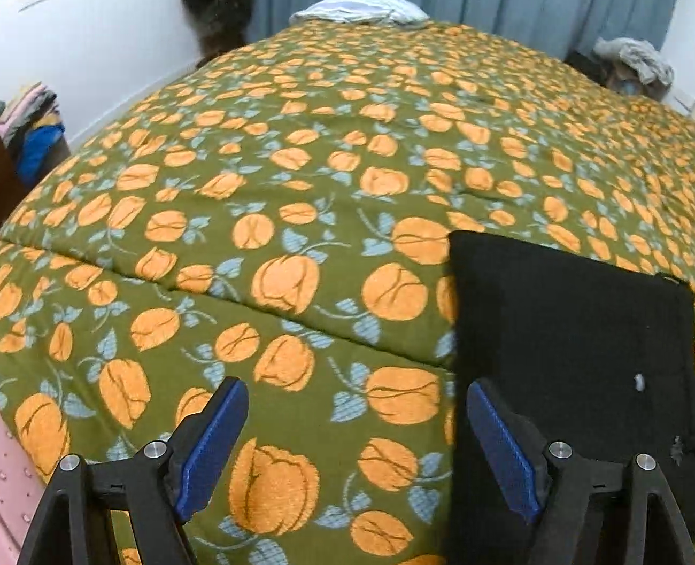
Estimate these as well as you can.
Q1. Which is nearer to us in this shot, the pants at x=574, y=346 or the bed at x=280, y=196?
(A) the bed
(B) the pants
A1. B

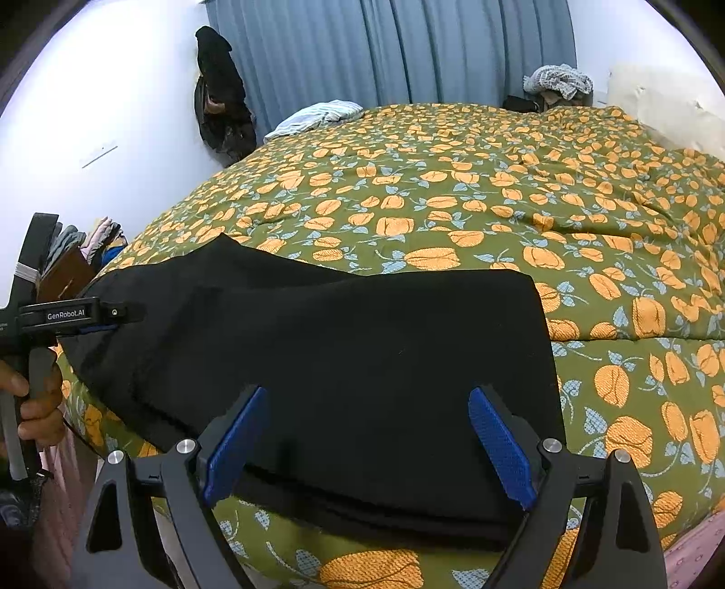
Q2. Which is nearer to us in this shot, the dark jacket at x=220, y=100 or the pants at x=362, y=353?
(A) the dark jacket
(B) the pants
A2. B

